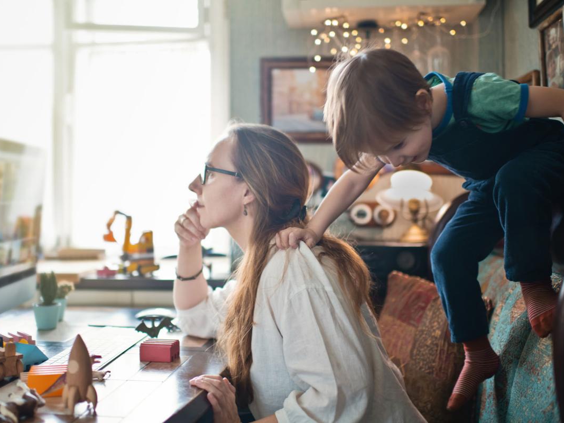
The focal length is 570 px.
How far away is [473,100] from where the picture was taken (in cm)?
129

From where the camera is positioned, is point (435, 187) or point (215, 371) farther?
point (435, 187)

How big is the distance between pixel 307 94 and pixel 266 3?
545 millimetres

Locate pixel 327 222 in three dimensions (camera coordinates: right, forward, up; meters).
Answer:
(0.11, 1.39, -0.03)

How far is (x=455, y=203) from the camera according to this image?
2073 millimetres

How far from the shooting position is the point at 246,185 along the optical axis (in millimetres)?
1464

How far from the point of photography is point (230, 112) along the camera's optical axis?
316 cm

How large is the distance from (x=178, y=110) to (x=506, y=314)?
2475 mm

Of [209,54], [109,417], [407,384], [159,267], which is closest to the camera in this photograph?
[109,417]

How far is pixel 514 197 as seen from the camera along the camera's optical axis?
1.20 metres

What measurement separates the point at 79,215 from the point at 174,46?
47.0 inches

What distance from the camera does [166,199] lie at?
3498 millimetres

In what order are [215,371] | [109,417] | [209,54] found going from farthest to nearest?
[209,54]
[215,371]
[109,417]

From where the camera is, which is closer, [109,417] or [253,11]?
[109,417]

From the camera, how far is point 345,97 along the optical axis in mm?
1255

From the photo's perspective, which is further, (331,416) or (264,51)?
(264,51)

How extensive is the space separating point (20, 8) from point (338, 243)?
3.12 meters

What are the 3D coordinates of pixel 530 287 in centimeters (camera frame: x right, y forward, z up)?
(52, 120, -16)

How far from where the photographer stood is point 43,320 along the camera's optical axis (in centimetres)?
164

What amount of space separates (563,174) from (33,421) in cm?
113

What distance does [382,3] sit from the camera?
8.80 ft

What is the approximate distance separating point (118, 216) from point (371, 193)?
1456 millimetres

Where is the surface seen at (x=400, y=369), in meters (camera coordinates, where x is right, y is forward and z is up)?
(0.39, 1.89, -0.52)
